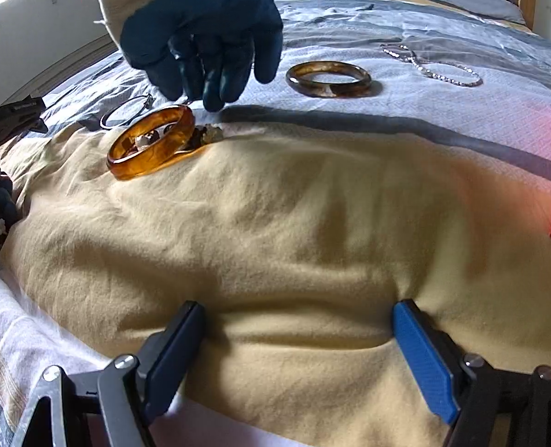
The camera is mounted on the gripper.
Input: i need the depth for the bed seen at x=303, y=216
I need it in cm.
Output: around 12.5 cm
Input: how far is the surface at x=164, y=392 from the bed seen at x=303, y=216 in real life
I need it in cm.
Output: around 9.0 cm
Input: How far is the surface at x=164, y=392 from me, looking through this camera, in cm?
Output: around 6.8 cm
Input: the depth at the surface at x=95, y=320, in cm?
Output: around 10.5 cm
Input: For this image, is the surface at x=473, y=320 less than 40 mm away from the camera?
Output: no
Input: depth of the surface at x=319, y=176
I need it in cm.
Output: around 13.7 cm
